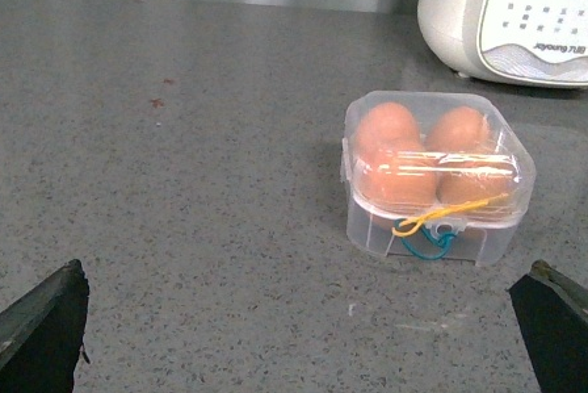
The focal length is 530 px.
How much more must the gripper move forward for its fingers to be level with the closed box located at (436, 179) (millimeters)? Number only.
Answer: 166
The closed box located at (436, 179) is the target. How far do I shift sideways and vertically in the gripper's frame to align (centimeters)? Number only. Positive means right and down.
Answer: 9.1, 7.8
